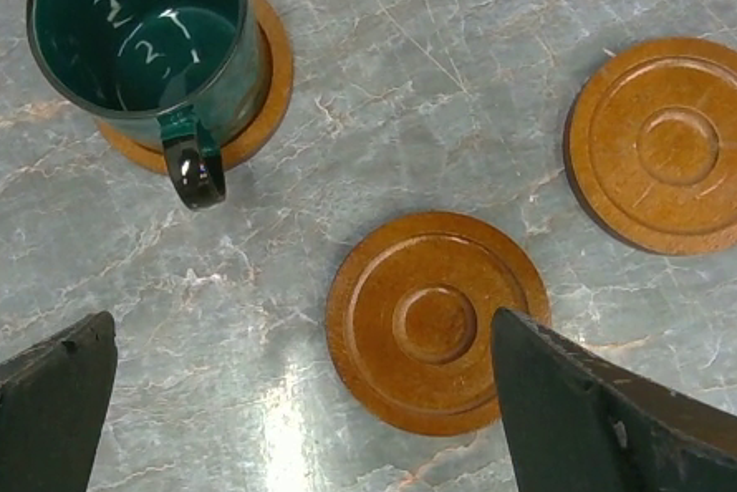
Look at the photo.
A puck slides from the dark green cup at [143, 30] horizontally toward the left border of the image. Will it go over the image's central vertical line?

no

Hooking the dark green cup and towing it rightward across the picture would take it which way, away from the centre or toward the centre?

toward the centre

